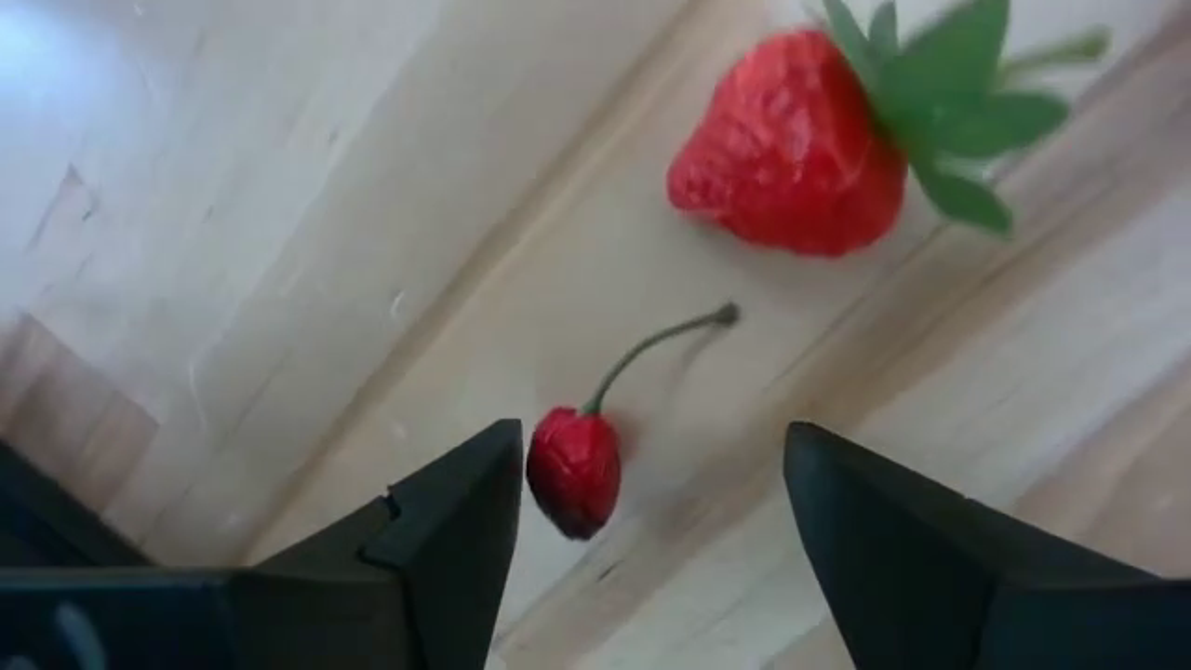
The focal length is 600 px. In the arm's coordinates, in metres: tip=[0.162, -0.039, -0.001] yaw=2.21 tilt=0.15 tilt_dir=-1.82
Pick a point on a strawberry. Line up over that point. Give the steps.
Strawberry: at (801, 140)
Going straight down, the gripper lands at: (656, 430)
Error right in the picture ≈ 0.018 m
Error up in the picture ≈ 0.051 m
Picture right, in the arm's axes = (cos(yaw), sin(yaw)) = (cos(2.21), sin(2.21)) = (-0.597, 0.803)
Picture up, in the arm's axes = (-sin(yaw), cos(yaw)) = (-0.803, -0.597)
Move = error right × picture right + error up × picture up = 0.018 × (-0.597, 0.803) + 0.051 × (-0.803, -0.597) = (-0.052, -0.016) m
Target = tip + move = (0.162, -0.039) + (-0.052, -0.016) = (0.110, -0.055) m
Distance to move = √((-0.052)² + (-0.016)²) = 0.054 m
Lined up before the move (within 0.02 m)? 0.054 ≥ 0.02, so no
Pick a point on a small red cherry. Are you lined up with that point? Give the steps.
Small red cherry: at (574, 469)
Going straight down, the gripper lands at: (656, 430)
Error right in the picture ≈ -0.013 m
Error up in the picture ≈ 0.001 m
Picture right, in the arm's axes = (cos(yaw), sin(yaw)) = (cos(2.21), sin(2.21)) = (-0.597, 0.803)
Picture up, in the arm's axes = (-sin(yaw), cos(yaw)) = (-0.803, -0.597)
Move = error right × picture right + error up × picture up = -0.013 × (-0.597, 0.803) + 0.001 × (-0.803, -0.597) = (0.007, -0.011) m
Target = tip + move = (0.162, -0.039) + (0.007, -0.011) = (0.169, -0.050) m
Distance to move = √(0.007² + (-0.011)²) = 0.013 m
Lined up (within 0.02 m)? 0.013 < 0.02, so yes
